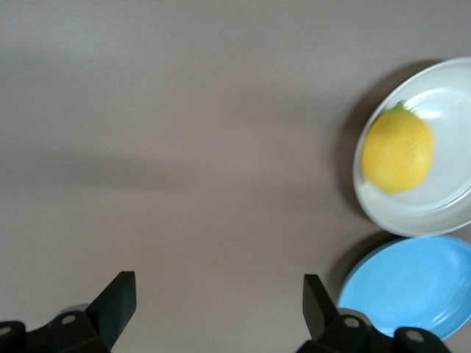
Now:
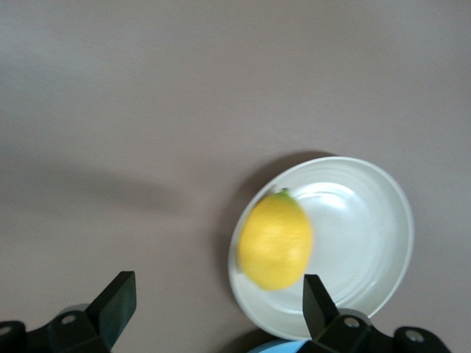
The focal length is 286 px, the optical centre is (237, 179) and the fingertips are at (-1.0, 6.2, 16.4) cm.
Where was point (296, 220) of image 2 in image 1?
[416, 128]
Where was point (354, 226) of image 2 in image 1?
[468, 127]
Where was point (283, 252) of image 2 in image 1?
[407, 157]
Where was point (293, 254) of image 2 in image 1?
[417, 158]
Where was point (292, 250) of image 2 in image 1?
[416, 155]
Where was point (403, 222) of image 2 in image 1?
out of view
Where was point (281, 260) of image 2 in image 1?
[405, 165]
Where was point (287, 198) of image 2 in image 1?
[403, 111]
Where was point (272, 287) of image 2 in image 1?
[398, 191]
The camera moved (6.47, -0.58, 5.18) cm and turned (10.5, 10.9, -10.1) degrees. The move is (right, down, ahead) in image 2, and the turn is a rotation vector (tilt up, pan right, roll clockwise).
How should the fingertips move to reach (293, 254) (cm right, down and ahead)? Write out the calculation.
Same point in image 1: (417, 158)
Lens distortion: small
With the camera's turn undone = (417, 158) rotated by (-10.5, -10.9, 10.1) degrees = (347, 235)
Parallax in x = 347 - 293 = 54 px
Pixels from centre = 347 - 237 = 110 px
Depth = (focal length * move right - pixels from centre * move ahead) / parallax = (286 * 6.47 - 110 * 5.18) / 54 = (1850.42 - 569.8) / 54 = 1280.62 / 54 = 23.7 cm
Right of the camera = (x - centre x) * depth / focal length = (293 - 237) * 23.7 / 286 = 4.6 cm
Down from the camera = (y - centre y) * depth / focal length = (254 - 179) * 23.7 / 286 = 6.2 cm
From the fingertips = (right, down, depth) - fingertips = (4.6, 6.2, 23.7) - (-1.0, 6.2, 16.4) = (5.6, 0.0, 7.3) cm
Between the fingers? no
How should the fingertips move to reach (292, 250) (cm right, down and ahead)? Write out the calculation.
Same point in image 1: (416, 155)
Lens distortion: small
With the camera's turn undone = (416, 155) rotated by (-10.5, -10.9, 10.1) degrees = (346, 232)
Parallax in x = 346 - 292 = 54 px
Pixels from centre = 346 - 237 = 109 px
Depth = (focal length * move right - pixels from centre * move ahead) / parallax = (286 * 6.47 - 109 * 5.18) / 54 = (1850.42 - 564.62) / 54 = 1285.8 / 54 = 23.8 cm
Right of the camera = (x - centre x) * depth / focal length = (292 - 237) * 23.8 / 286 = 4.6 cm
Down from the camera = (y - centre y) * depth / focal length = (250 - 179) * 23.8 / 286 = 5.9 cm
From the fingertips = (right, down, depth) - fingertips = (4.6, 5.9, 23.8) - (-1.0, 6.2, 16.4) = (5.6, -0.3, 7.4) cm
Between the fingers? no
